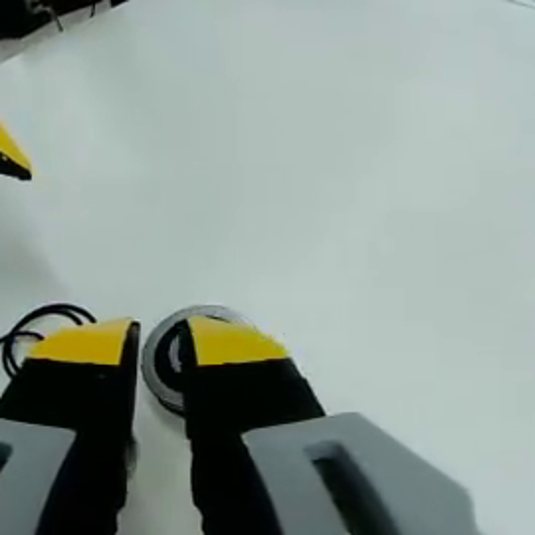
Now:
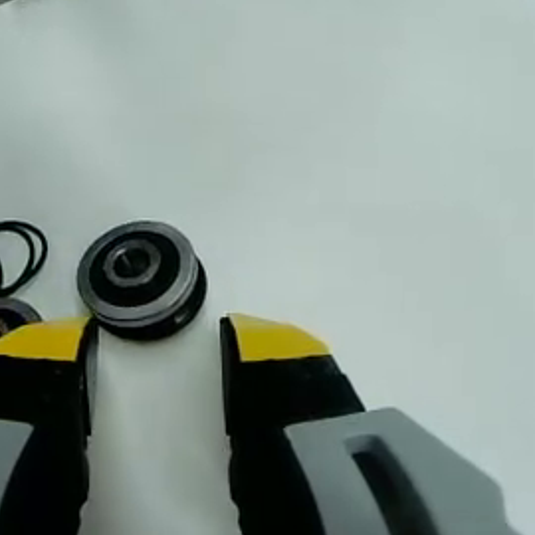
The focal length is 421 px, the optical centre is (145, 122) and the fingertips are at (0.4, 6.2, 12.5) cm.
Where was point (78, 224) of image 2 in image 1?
[115, 295]
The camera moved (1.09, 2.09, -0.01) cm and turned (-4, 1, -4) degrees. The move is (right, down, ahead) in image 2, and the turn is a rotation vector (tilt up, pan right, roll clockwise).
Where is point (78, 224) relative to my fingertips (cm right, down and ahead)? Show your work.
In image 1: (115, 295)
Lens distortion: too large to triangulate
Estimated depth ≈ 18.2 cm
Right of the camera ≈ -3.0 cm
Down from the camera ≈ 4.6 cm
Offset = (right, down, depth) − fingertips = (-3.0, 4.6, 18.2) − (0.4, 6.2, 12.5) = (-3.4, -1.6, 5.7) cm
Between the fingers? no
